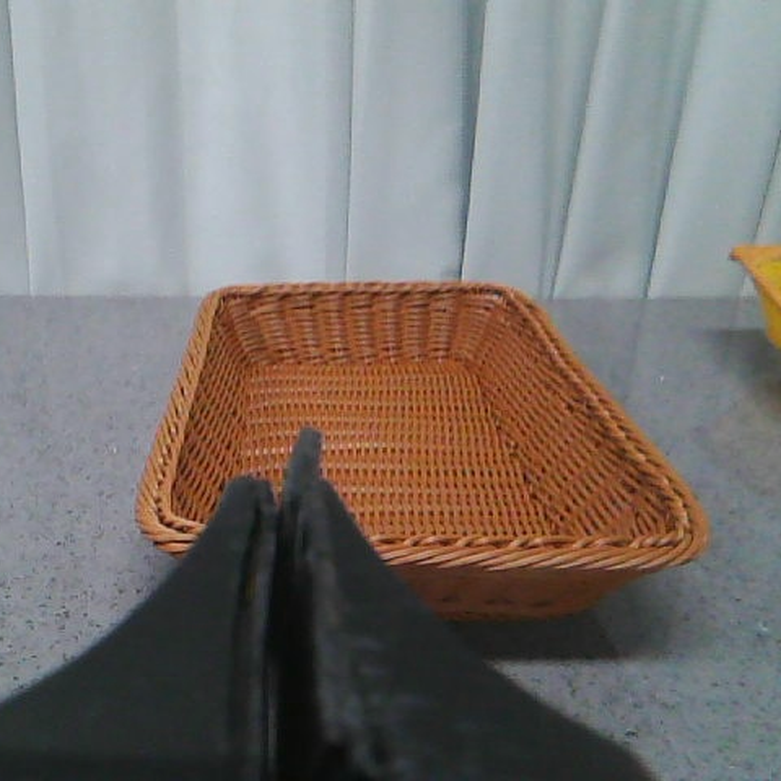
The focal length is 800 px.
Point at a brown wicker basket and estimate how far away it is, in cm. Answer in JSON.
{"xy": [417, 431], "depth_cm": 51.2}
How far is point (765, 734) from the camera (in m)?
0.313
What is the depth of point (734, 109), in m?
0.733
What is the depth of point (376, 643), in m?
0.069
